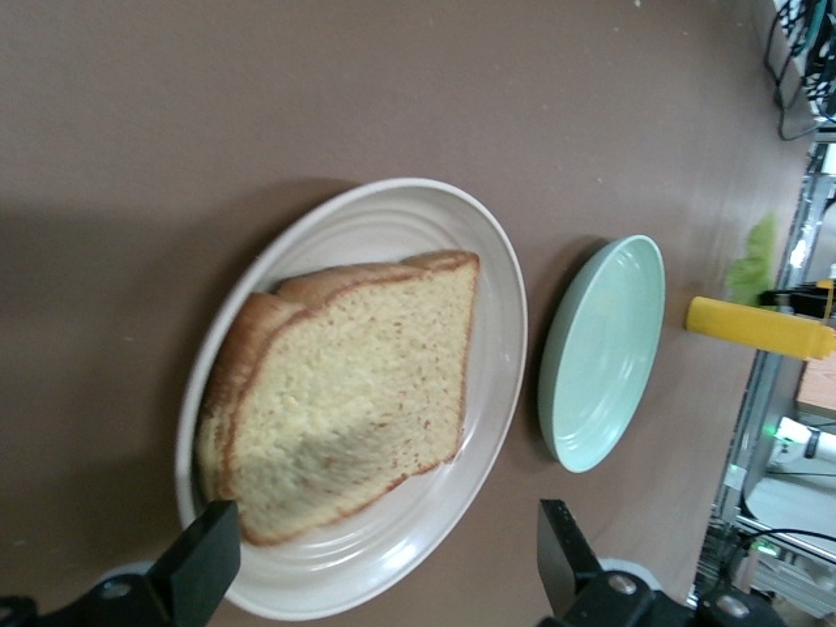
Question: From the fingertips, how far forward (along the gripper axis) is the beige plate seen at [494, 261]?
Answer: 11.1 cm

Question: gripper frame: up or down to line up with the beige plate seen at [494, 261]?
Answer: up

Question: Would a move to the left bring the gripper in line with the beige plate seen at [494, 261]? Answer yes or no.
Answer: no

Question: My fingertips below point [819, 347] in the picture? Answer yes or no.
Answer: yes

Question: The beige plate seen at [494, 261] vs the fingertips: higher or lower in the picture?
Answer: higher

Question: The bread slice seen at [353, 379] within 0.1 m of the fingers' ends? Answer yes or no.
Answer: yes

